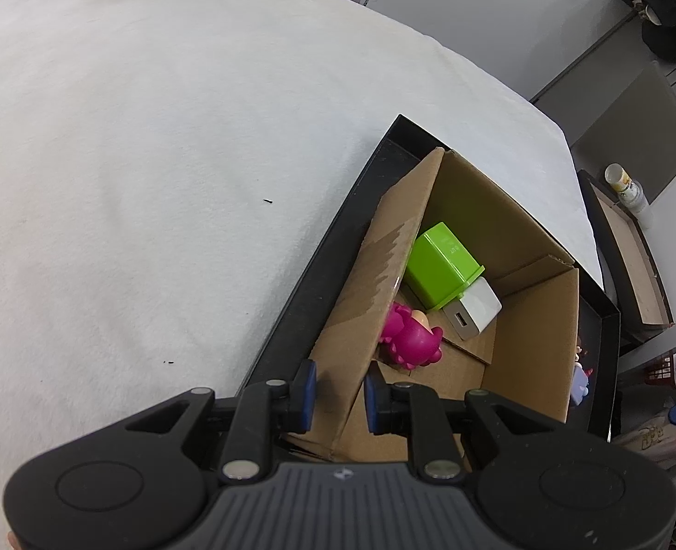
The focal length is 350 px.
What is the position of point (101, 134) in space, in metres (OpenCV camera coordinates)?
(-0.186, -0.112, 0.200)

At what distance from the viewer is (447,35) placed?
1117mm

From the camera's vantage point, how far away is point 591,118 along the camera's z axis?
0.597m

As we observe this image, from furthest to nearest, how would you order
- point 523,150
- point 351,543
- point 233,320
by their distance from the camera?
point 523,150 → point 233,320 → point 351,543

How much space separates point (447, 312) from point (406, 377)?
0.217 ft

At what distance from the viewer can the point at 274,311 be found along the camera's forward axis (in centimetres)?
20.9

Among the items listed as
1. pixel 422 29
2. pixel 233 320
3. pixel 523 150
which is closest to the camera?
pixel 233 320

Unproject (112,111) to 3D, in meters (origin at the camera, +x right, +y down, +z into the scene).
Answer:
(-0.188, -0.137, 0.210)

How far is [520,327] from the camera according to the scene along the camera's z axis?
23.4 centimetres

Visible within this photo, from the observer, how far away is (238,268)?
0.209 m

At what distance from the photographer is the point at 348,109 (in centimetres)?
31.0

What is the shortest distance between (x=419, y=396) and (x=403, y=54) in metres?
0.491

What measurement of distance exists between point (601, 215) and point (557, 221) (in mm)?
210

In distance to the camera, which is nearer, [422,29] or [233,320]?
[233,320]

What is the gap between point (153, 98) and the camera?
0.751ft

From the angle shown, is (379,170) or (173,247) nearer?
(173,247)

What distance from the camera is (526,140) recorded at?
46.6 cm

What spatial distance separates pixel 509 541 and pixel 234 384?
0.566ft

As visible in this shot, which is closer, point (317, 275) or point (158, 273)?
point (158, 273)

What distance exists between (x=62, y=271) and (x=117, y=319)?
53 mm

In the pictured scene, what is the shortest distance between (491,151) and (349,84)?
0.207 metres

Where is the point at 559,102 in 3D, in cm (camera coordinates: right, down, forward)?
(94.5, -74.5, 107.3)

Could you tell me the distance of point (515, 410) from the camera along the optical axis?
76 millimetres
